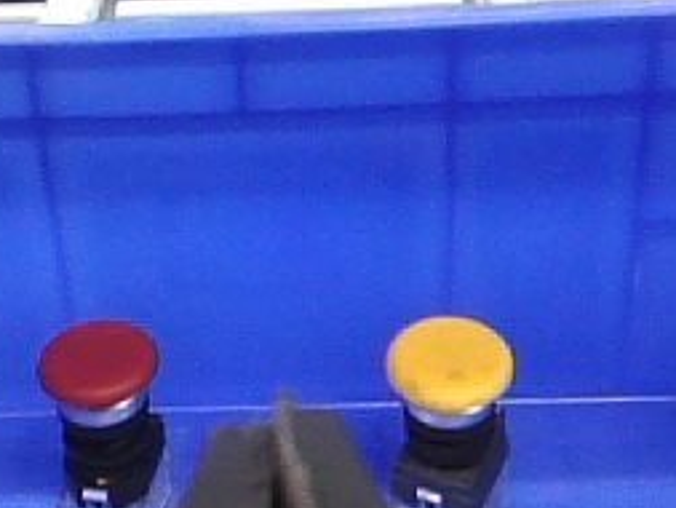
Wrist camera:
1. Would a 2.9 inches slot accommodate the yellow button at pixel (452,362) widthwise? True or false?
True
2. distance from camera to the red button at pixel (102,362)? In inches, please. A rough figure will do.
16
